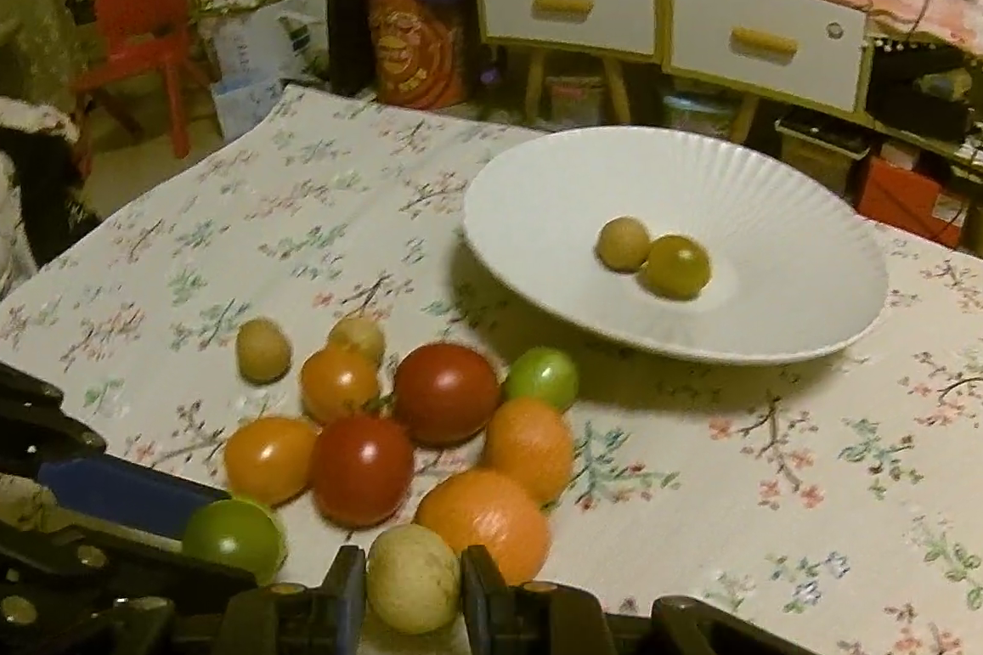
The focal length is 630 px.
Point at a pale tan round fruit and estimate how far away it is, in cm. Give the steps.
Location: (414, 590)
Edge pixels: (413, 523), (413, 635)
Size in pixels = 635 − 523 = 112 px
Actual size ≈ 2.7 cm
Depth = focal length × actual size / size in pixels = 630 × 2.7 / 112 = 15.2 cm
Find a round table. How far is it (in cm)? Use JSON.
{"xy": [843, 518], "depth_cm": 18.9}
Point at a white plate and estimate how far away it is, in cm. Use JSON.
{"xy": [800, 195], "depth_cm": 28.7}
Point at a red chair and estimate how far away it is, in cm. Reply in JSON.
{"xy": [138, 42], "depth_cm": 142.1}
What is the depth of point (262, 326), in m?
0.27
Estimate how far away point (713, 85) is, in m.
0.99
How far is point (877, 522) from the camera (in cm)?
18.5
